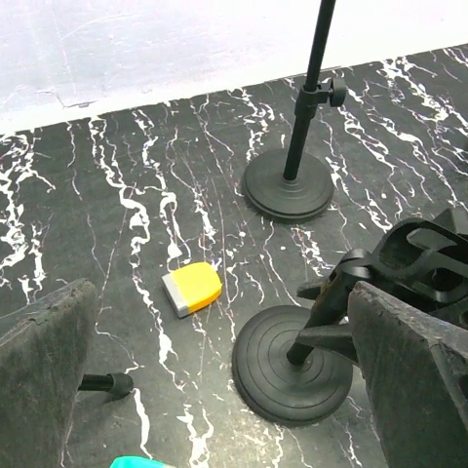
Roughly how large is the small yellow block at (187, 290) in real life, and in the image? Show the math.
Actual size: about 5.3 cm
Edge pixels: (170, 298), (218, 276)
Apparent size = sqrt((218 - 170)^2 + (298 - 276)^2) = 53 px
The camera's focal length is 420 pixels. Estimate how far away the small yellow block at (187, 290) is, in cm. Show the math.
Depth = focal length * actual size / apparent size = 420 * 5.3 / 53 = 42.0 cm
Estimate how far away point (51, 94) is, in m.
0.57
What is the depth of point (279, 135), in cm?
58.1
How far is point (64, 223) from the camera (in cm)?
48.4
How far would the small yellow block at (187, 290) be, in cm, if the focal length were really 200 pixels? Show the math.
Depth = focal length * actual size / apparent size = 200 * 5.3 / 53 = 20.0 cm
